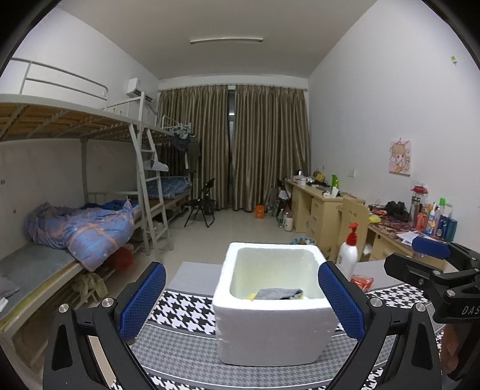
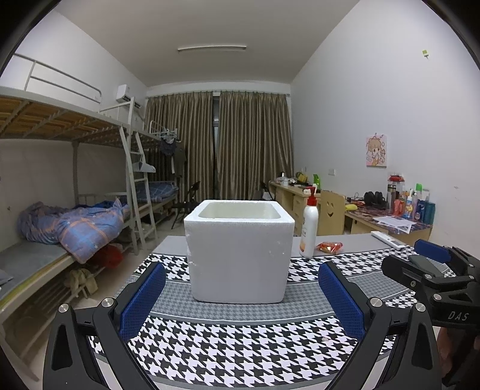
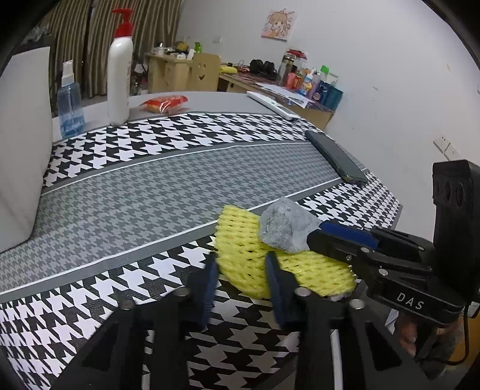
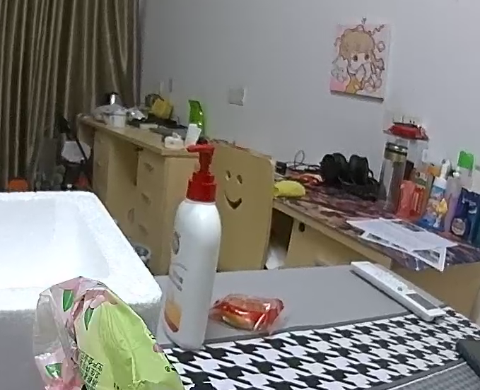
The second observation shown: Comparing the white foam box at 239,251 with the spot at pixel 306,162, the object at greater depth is the spot at pixel 306,162.
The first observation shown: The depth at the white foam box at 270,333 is 20 cm.
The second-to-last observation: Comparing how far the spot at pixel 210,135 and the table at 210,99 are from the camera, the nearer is the spot at pixel 210,135.
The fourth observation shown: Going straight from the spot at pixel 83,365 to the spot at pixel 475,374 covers 53 cm.
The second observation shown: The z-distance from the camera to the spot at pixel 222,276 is 29 cm.
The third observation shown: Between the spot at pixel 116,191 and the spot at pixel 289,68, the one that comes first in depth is the spot at pixel 116,191.
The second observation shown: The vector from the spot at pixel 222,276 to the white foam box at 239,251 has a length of 5 cm.
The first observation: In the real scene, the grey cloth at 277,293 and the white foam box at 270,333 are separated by 8 cm, point to point.
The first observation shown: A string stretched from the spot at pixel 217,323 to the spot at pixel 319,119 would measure 366 cm.
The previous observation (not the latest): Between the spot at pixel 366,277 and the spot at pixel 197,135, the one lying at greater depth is the spot at pixel 197,135.
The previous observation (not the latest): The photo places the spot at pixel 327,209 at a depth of 21 cm.
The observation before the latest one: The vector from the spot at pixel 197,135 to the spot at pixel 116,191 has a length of 15 cm.
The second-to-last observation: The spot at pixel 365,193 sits 28 cm from the camera.
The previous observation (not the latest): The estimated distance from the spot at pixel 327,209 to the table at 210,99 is 36 cm.
